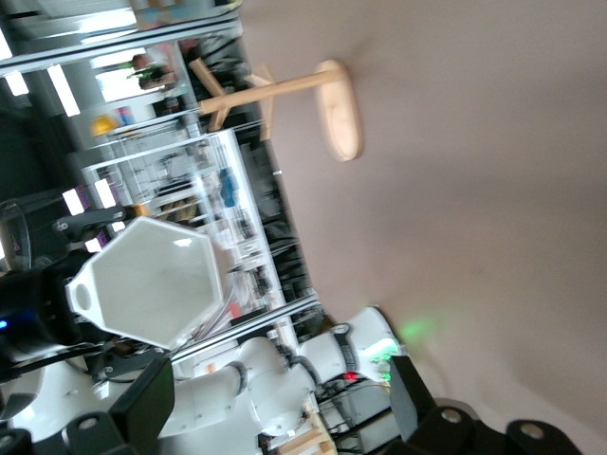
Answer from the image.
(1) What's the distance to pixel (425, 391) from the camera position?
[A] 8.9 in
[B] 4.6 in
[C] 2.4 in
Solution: B
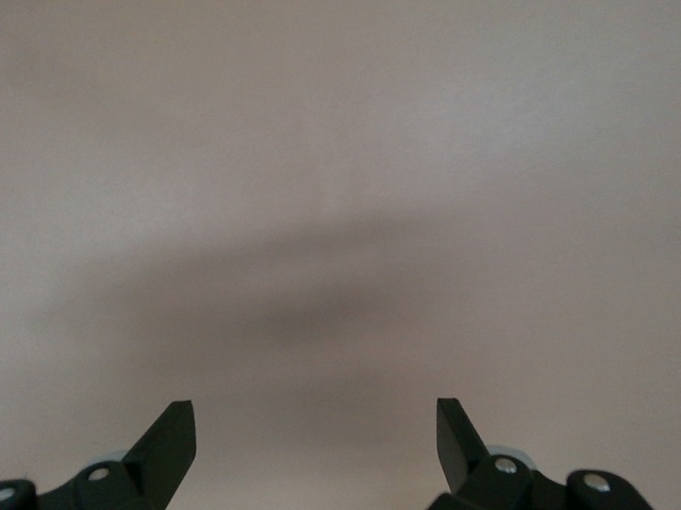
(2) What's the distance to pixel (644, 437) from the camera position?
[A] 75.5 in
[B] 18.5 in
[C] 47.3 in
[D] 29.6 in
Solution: B
